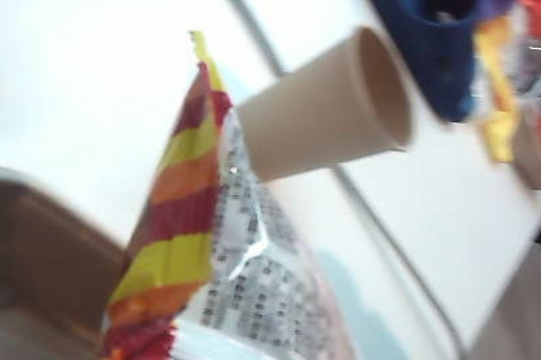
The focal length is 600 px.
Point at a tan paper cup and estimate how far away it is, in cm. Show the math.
Location: (340, 109)
Edges: (311, 61), (338, 161)
Span in the image = √((338 - 311)² + (161 - 61)²) = 104 px
Physical span ≈ 5.7 cm
Depth = focal length · physical span / span in the image = 600 · 5.7 / 104 = 32.9 cm
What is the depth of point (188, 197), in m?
0.123
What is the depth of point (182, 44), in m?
0.364
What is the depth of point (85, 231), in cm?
21.2
